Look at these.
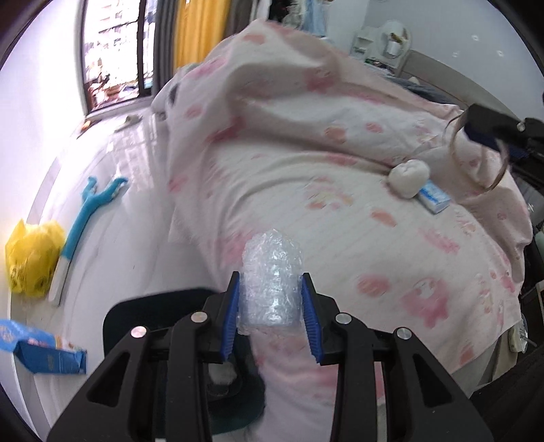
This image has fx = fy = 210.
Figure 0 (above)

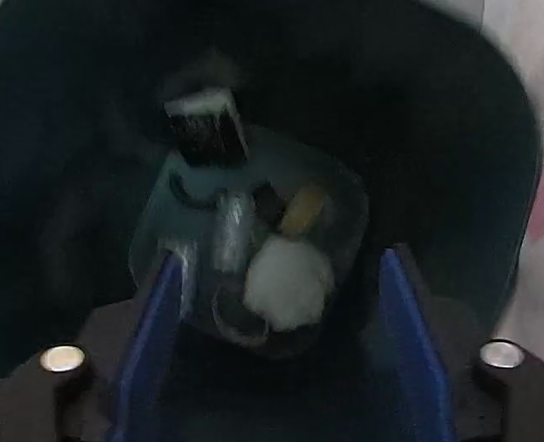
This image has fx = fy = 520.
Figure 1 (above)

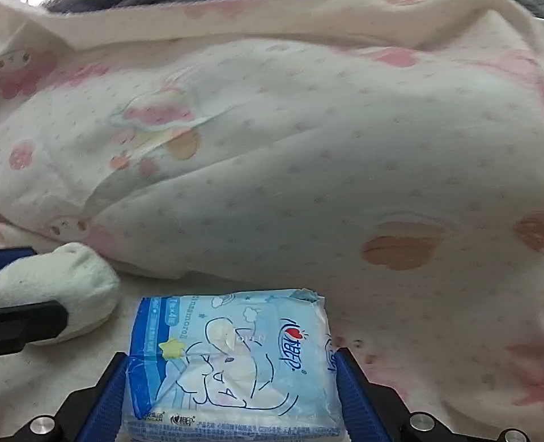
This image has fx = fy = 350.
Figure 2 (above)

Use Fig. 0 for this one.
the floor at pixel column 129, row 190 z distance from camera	768 mm
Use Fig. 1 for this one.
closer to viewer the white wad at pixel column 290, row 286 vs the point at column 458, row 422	The point at column 458, row 422
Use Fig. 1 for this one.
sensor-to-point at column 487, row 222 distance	190 mm
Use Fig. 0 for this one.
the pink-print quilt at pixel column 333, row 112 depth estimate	253 mm
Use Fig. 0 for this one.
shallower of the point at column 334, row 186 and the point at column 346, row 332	The point at column 346, row 332
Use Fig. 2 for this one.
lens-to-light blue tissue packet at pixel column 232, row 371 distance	101 mm
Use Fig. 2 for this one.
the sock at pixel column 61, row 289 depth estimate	131 mm
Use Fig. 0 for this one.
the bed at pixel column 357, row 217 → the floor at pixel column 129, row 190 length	925 mm
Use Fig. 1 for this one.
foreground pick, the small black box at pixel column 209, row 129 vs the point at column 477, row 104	The point at column 477, row 104
